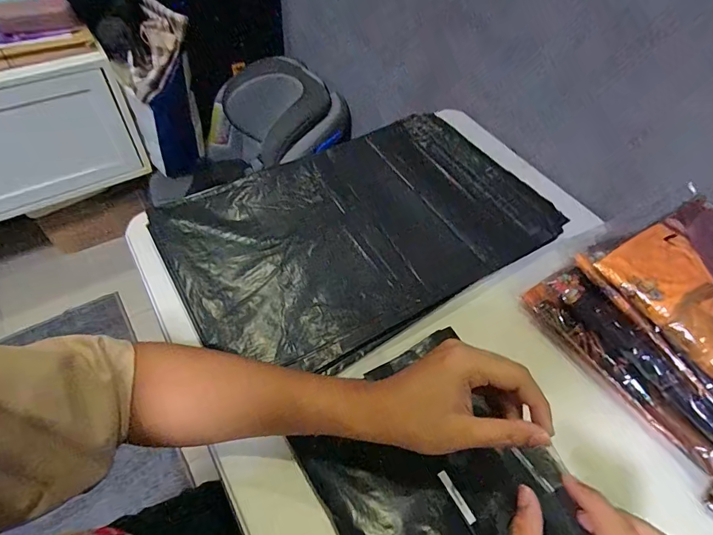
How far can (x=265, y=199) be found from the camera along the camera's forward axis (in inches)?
22.33

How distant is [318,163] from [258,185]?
10.4 cm

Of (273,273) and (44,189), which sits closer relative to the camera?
(273,273)

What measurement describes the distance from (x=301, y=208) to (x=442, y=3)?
0.639 metres

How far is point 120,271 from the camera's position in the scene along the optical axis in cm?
147.1

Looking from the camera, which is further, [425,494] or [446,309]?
[446,309]

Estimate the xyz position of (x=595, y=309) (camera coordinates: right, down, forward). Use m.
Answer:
(0.253, 0.045, 0.450)

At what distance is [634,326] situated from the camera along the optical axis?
1.392 ft

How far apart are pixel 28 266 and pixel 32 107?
607 millimetres

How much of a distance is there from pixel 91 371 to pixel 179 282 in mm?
162

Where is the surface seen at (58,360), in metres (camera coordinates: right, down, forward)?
(-0.236, 0.074, 0.323)

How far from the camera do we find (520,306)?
51.2 cm

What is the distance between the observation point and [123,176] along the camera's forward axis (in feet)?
3.997

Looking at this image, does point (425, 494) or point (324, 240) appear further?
point (324, 240)

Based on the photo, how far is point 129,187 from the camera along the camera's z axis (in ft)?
4.336

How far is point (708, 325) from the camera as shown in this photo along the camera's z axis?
37.6 cm

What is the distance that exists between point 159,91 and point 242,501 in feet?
3.285

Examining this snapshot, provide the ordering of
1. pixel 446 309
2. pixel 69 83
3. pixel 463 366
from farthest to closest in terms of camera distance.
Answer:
pixel 69 83
pixel 446 309
pixel 463 366

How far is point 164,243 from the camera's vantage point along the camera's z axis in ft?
1.690

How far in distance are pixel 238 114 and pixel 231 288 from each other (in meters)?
0.920

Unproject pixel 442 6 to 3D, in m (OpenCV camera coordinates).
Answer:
(0.177, -0.541, 0.874)

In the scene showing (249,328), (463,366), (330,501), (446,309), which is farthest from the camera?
(446,309)

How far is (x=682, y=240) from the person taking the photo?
17.45 inches
